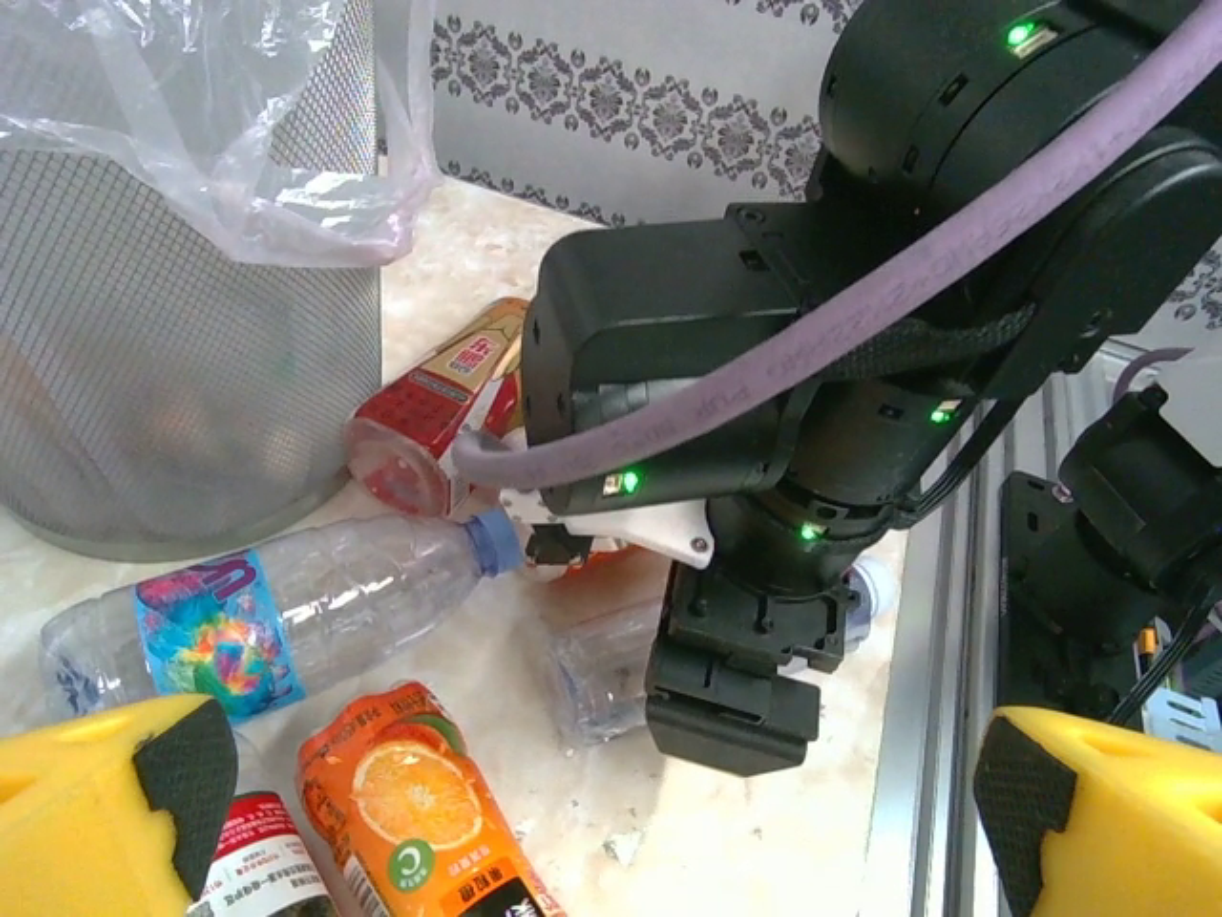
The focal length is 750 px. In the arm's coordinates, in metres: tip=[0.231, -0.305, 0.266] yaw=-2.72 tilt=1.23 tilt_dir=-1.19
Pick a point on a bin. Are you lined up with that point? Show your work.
Bin: at (172, 325)
Going straight down, the gripper lands: below the image
Error right in the image ≈ -0.153 m
Error up in the image ≈ 0.192 m
Image right, in the arm's axes = (cos(yaw), sin(yaw)) = (cos(-2.72), sin(-2.72)) = (-0.912, -0.409)
Image up, in the arm's axes = (-sin(yaw), cos(yaw)) = (0.409, -0.912)
Move = error right * image right + error up * image up = -0.153 * (-0.912, -0.409) + 0.192 * (0.409, -0.912) = (0.218, -0.113) m
Target = tip + move = (0.231, -0.305) + (0.218, -0.113) = (0.449, -0.418) m
Distance to move = sqrt(0.218^2 + (-0.113)^2) = 0.246 m
Lined up (within 0.02 m)? 0.246 >= 0.02, so no
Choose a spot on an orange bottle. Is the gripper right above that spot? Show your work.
Orange bottle: at (411, 822)
Going straight down, the gripper lands: below the image
Error right in the image ≈ -0.043 m
Error up in the image ≈ 0.051 m
Image right, in the arm's axes = (cos(yaw), sin(yaw)) = (cos(-2.72), sin(-2.72)) = (-0.912, -0.409)
Image up, in the arm's axes = (-sin(yaw), cos(yaw)) = (0.409, -0.912)
Move = error right * image right + error up * image up = -0.043 * (-0.912, -0.409) + 0.051 * (0.409, -0.912) = (0.060, -0.029) m
Target = tip + move = (0.231, -0.305) + (0.060, -0.029) = (0.291, -0.334) m
Distance to move = sqrt(0.060^2 + (-0.029)^2) = 0.067 m
Lined up (within 0.02 m)? 0.067 >= 0.02, so no
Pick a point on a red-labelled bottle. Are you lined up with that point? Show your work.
Red-labelled bottle: at (430, 402)
Going straight down, the gripper lands: below the image
Error right in the image ≈ -0.068 m
Error up in the image ≈ 0.254 m
Image right, in the arm's axes = (cos(yaw), sin(yaw)) = (cos(-2.72), sin(-2.72)) = (-0.912, -0.409)
Image up, in the arm's axes = (-sin(yaw), cos(yaw)) = (0.409, -0.912)
Move = error right * image right + error up * image up = -0.068 * (-0.912, -0.409) + 0.254 * (0.409, -0.912) = (0.166, -0.204) m
Target = tip + move = (0.231, -0.305) + (0.166, -0.204) = (0.397, -0.509) m
Distance to move = sqrt(0.166^2 + (-0.204)^2) = 0.263 m
Lined up (within 0.02 m)? 0.263 >= 0.02, so no
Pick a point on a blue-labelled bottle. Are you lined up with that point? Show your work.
Blue-labelled bottle: at (249, 612)
Going straight down, the gripper lands: below the image
Error right in the image ≈ -0.118 m
Error up in the image ≈ 0.123 m
Image right, in the arm's axes = (cos(yaw), sin(yaw)) = (cos(-2.72), sin(-2.72)) = (-0.912, -0.409)
Image up, in the arm's axes = (-sin(yaw), cos(yaw)) = (0.409, -0.912)
Move = error right * image right + error up * image up = -0.118 * (-0.912, -0.409) + 0.123 * (0.409, -0.912) = (0.158, -0.064) m
Target = tip + move = (0.231, -0.305) + (0.158, -0.064) = (0.389, -0.369) m
Distance to move = sqrt(0.158^2 + (-0.064)^2) = 0.170 m
Lined up (within 0.02 m)? 0.170 >= 0.02, so no
